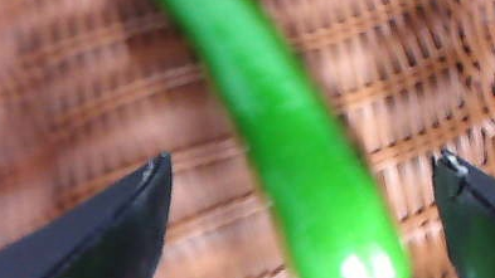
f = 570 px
In its own camera frame, must the tool tip rise or drop to point straight at the pepper at pixel [234, 76]? Answer: up
The pepper at pixel [234, 76] sits on which side of the fingers, left or right? Answer: left
The pepper at pixel [234, 76]: still ahead of the fingertips after they advance 20 millimeters in the direction they face? Answer yes or no. Answer: Yes
